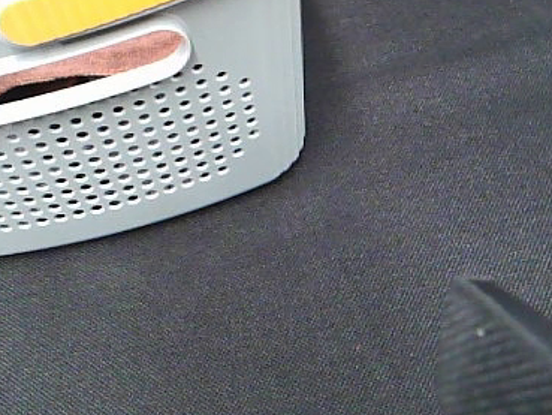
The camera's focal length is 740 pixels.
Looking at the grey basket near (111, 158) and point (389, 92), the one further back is point (389, 92).
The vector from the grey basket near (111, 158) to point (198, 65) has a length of 70 mm.
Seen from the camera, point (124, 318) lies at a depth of 398 mm.
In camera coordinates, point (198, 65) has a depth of 334 mm.
